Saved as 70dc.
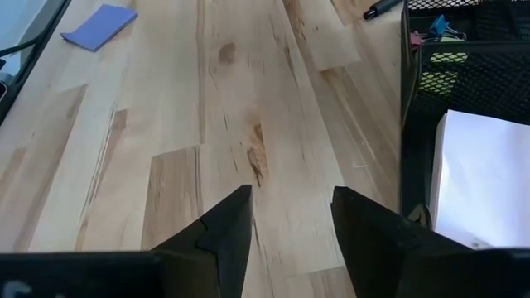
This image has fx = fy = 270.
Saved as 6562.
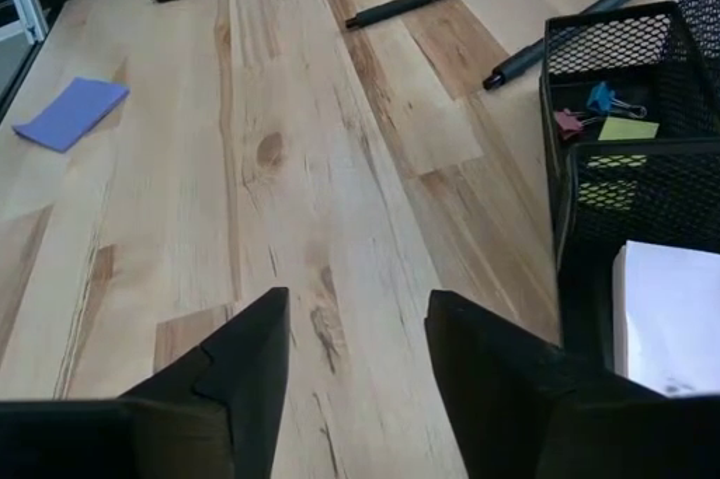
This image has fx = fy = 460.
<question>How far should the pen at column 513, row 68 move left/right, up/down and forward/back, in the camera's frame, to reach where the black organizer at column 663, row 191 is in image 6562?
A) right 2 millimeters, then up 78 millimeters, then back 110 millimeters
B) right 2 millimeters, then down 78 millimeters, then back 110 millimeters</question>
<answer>B) right 2 millimeters, then down 78 millimeters, then back 110 millimeters</answer>
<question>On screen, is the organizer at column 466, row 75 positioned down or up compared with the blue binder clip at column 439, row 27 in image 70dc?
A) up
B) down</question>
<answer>B) down</answer>
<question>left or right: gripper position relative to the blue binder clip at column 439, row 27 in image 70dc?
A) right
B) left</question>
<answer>B) left</answer>
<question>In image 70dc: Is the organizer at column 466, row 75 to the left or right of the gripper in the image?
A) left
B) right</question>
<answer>B) right</answer>
